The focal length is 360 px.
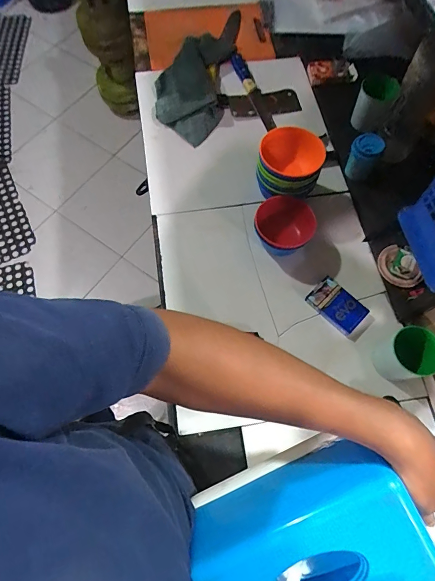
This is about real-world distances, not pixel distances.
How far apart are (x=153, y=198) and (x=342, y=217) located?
36.8cm

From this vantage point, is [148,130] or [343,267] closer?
[343,267]

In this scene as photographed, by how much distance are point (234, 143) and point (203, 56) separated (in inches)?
9.18

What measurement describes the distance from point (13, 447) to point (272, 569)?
9.68 inches

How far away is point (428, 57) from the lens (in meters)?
0.55

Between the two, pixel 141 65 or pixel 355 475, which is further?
pixel 141 65

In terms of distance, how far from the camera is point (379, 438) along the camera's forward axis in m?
0.28

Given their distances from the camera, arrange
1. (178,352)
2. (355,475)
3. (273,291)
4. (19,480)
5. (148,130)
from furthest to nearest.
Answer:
(148,130) → (273,291) → (355,475) → (178,352) → (19,480)

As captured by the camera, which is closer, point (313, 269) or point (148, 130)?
point (313, 269)

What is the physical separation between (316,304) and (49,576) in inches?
20.60

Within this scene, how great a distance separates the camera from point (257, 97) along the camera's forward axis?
808 millimetres

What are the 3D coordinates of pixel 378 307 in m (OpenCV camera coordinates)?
(0.281, 0.030, 0.623)

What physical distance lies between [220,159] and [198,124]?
0.09m

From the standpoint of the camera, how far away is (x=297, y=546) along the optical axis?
29.6cm

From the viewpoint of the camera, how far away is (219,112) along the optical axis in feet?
2.54

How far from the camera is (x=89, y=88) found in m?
1.92

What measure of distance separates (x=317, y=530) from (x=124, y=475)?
0.550ft

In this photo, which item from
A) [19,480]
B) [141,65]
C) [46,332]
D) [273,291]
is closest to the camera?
[19,480]

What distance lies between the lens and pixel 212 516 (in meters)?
0.35

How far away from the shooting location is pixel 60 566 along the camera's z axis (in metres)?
0.17

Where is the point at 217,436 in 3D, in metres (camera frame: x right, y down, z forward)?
(-0.001, 0.225, 0.551)

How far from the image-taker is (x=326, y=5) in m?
0.89

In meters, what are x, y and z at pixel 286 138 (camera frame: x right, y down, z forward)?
(0.122, -0.270, 0.635)
